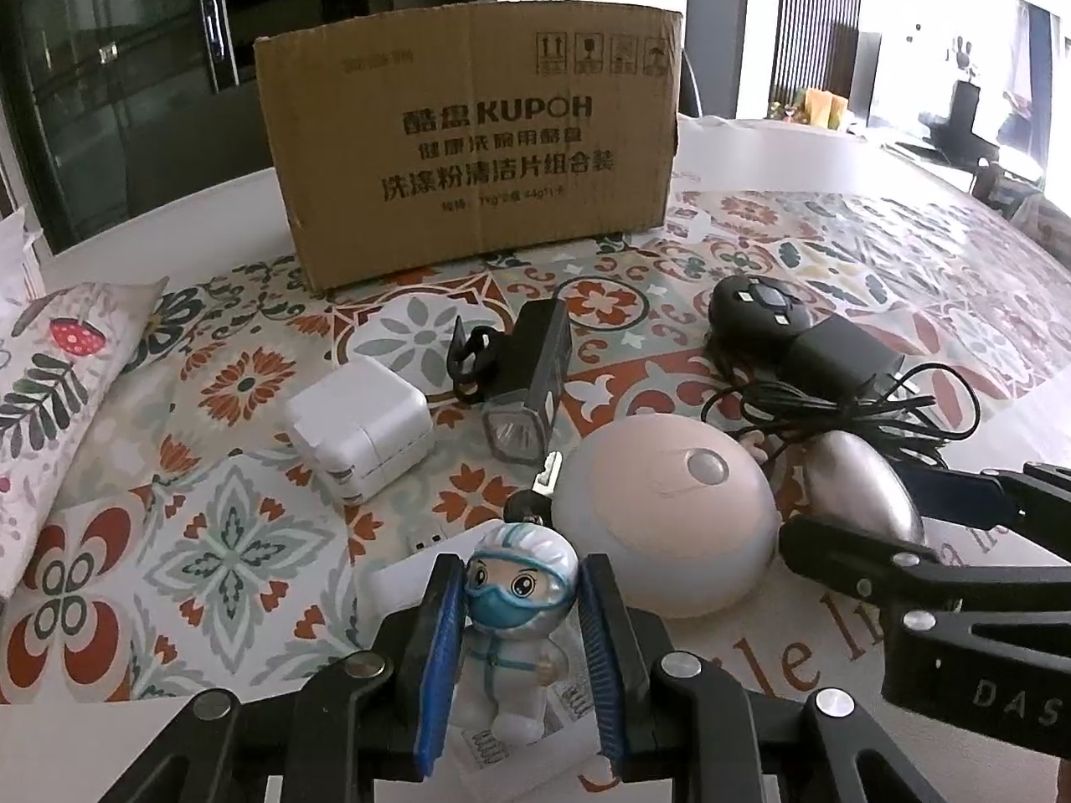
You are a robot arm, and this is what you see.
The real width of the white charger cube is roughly 5 centimeters.
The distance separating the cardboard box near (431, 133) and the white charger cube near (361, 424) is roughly 16 centimeters.
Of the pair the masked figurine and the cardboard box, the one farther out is the cardboard box.
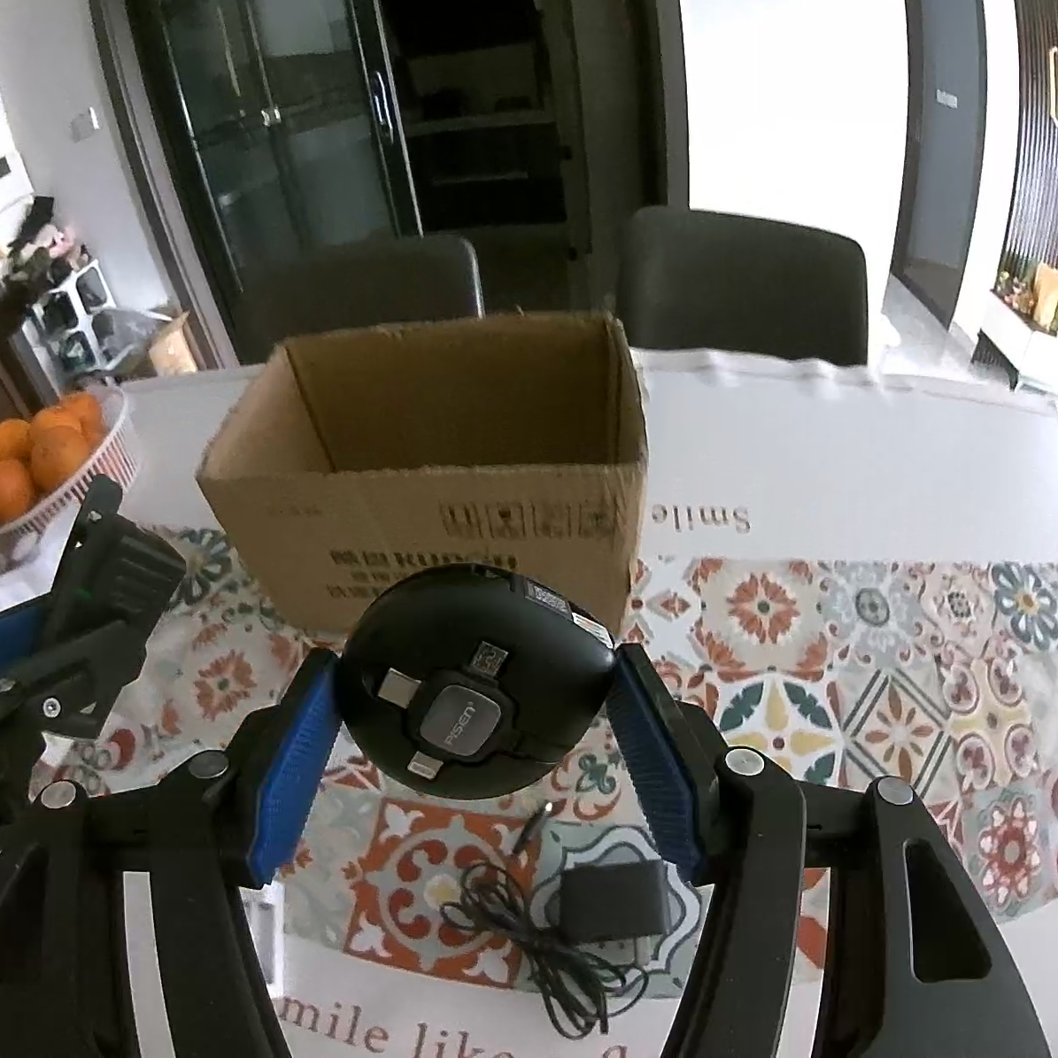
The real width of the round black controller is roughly 5 centimeters.
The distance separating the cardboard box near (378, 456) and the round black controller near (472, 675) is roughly 35 centimeters.
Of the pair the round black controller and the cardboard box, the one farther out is the cardboard box.
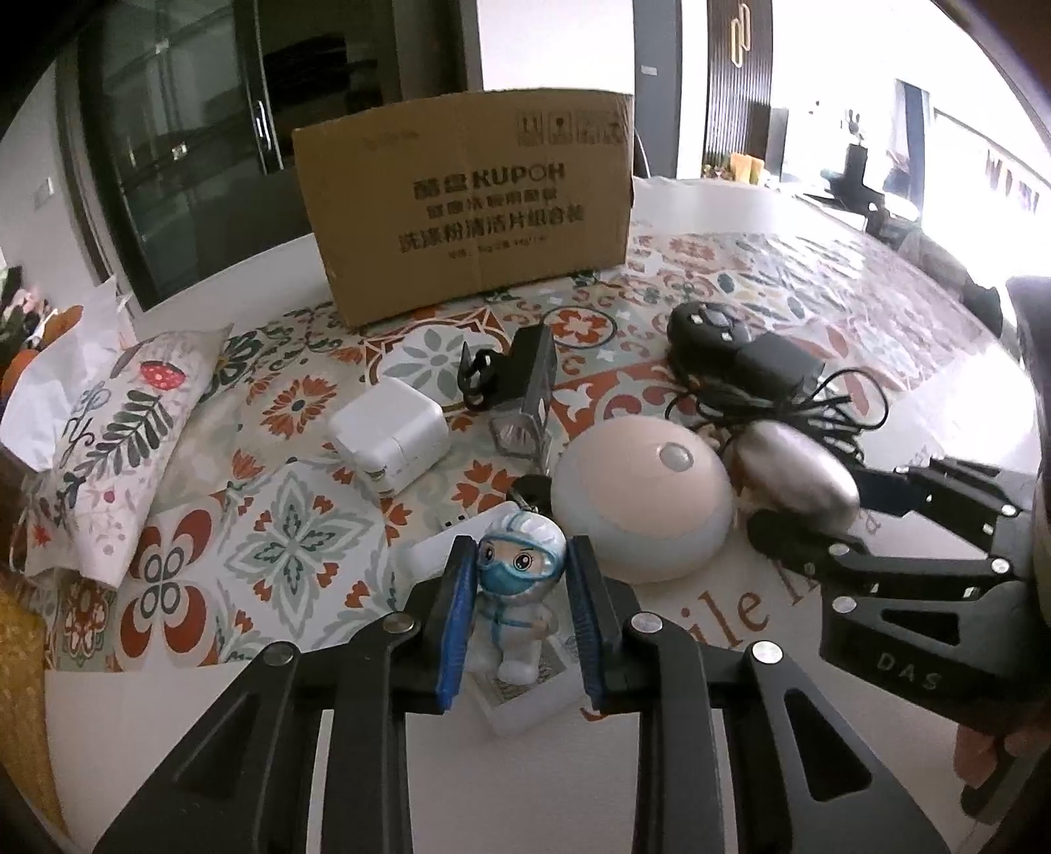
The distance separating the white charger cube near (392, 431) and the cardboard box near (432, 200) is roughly 16 centimeters.
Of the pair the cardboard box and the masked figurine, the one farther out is the cardboard box.
